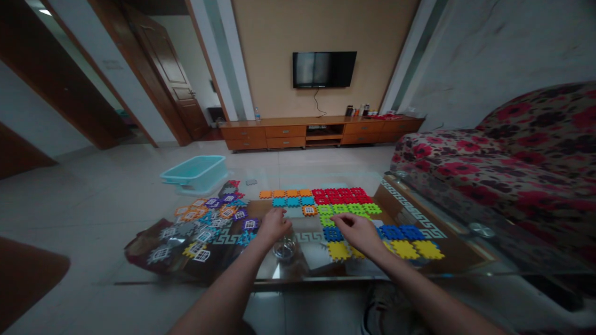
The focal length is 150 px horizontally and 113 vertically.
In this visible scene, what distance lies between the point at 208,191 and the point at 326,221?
1.744 feet

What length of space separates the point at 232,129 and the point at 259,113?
1.576ft

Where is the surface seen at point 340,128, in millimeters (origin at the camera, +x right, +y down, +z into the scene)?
(636, -780, 2233)

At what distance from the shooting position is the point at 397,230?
47.1 cm

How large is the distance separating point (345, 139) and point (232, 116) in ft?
5.180

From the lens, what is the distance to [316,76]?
418.6 centimetres

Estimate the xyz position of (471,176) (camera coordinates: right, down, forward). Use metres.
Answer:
(0.920, 0.060, 0.814)

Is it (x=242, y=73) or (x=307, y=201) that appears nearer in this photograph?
(x=307, y=201)

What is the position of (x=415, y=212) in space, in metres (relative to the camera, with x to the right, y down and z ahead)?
(0.417, 0.212, 0.538)

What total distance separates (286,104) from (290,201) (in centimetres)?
189.0

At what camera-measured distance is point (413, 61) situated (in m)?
1.670

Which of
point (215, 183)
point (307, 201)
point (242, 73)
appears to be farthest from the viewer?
point (242, 73)

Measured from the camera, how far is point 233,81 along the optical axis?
5.365 ft

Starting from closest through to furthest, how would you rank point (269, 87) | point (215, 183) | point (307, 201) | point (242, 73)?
point (307, 201), point (215, 183), point (242, 73), point (269, 87)

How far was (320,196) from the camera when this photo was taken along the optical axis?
61.2 cm

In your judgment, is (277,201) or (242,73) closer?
(277,201)

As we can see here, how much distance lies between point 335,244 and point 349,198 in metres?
0.246

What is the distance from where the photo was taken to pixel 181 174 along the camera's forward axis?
1.889 feet

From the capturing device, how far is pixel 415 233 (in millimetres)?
459

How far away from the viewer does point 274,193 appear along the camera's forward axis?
0.633 metres

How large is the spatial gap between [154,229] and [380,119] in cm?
239.7

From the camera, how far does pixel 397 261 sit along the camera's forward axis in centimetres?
27.3

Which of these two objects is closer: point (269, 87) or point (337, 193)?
point (337, 193)
